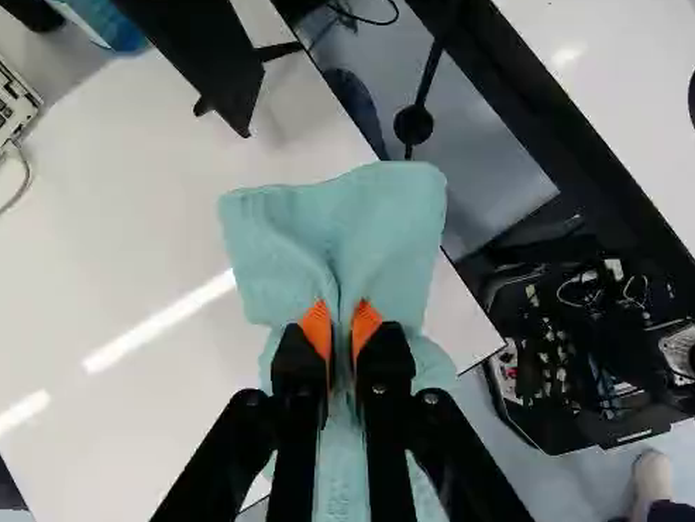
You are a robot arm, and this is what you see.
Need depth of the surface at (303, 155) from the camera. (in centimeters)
39.1 centimeters.
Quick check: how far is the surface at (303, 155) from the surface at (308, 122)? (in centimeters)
4.1 centimeters.
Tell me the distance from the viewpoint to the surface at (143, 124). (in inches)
15.9 inches.
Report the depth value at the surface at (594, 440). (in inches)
37.9 inches.
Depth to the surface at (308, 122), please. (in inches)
15.4 inches.
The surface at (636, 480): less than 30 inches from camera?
No.
